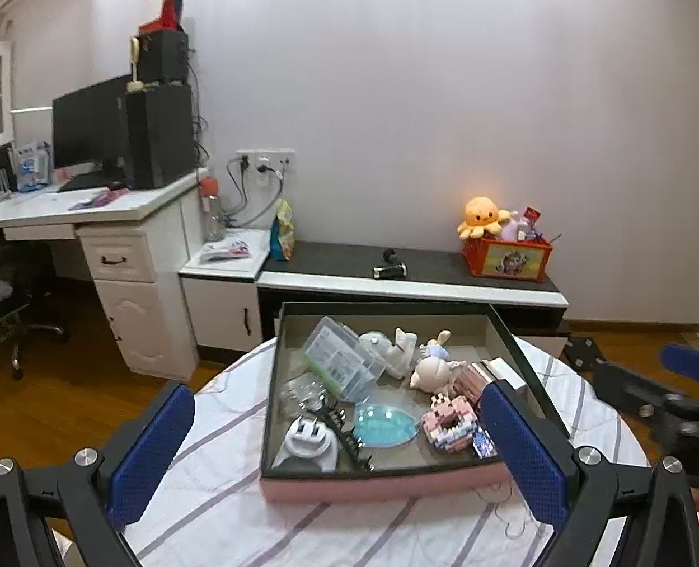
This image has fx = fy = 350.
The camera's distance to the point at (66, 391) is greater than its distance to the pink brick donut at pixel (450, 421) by seventy-four centimetres.
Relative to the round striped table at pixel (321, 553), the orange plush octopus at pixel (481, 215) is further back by one hundred centimetres.
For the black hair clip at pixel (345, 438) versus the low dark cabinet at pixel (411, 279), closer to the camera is the black hair clip.
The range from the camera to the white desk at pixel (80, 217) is eighty-seven centimetres.
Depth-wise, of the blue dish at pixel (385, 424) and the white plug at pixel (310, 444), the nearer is the white plug.
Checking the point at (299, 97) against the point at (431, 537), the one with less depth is the point at (431, 537).
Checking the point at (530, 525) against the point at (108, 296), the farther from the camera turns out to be the point at (108, 296).
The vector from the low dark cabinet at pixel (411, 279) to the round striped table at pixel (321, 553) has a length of one hundred seven centimetres.
